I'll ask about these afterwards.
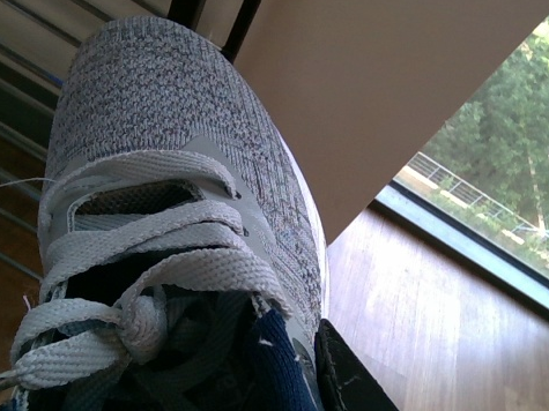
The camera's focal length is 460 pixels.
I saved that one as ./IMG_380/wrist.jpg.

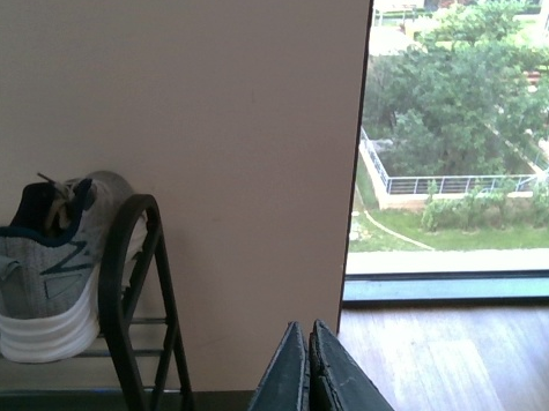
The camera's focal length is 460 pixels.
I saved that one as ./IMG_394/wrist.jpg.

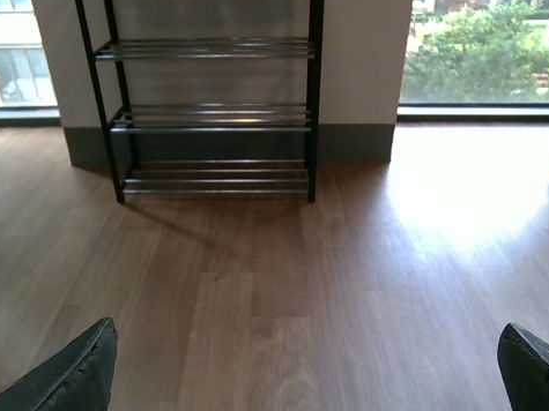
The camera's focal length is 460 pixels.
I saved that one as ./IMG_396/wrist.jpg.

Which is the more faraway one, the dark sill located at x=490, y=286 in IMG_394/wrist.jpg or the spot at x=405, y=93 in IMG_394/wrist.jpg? the dark sill located at x=490, y=286 in IMG_394/wrist.jpg
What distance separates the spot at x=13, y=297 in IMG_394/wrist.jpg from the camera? 33.6 cm
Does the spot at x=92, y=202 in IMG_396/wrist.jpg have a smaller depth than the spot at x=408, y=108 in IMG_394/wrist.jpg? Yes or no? no
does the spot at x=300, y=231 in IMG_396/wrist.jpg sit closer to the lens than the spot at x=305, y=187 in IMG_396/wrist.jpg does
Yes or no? yes
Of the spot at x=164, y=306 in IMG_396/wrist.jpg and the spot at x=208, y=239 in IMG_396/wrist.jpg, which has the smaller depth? the spot at x=164, y=306 in IMG_396/wrist.jpg
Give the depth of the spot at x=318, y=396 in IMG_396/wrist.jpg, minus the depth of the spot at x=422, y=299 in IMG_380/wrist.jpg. -42.8 cm
